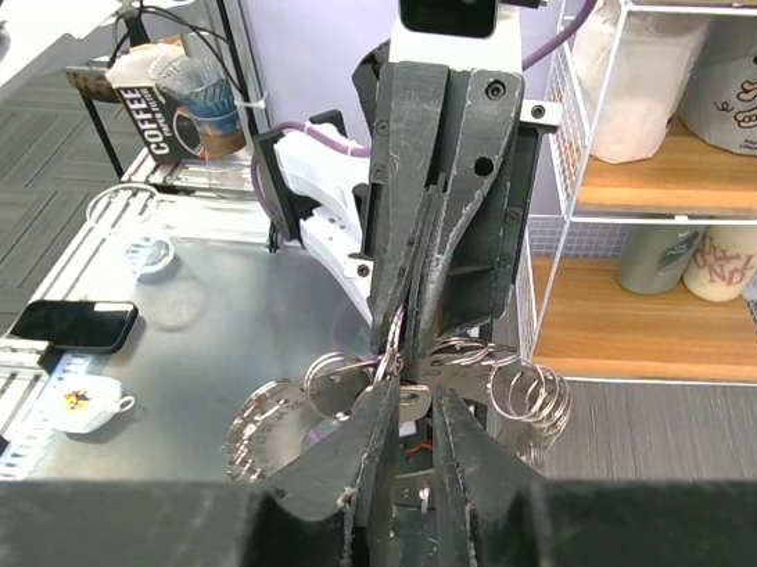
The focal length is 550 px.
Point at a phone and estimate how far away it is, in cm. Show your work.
Pixel: (93, 326)
Opposite edges: (16, 322), (131, 328)
Size in the image = sqrt((131 - 16)^2 + (328 - 322)^2) = 115 px
Actual size: about 14.4 cm
Depth = focal length * actual size / size in the image = 550 * 14.4 / 115 = 68.9 cm
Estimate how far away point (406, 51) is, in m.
0.23
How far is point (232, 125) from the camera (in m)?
0.76
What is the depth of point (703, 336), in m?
0.66
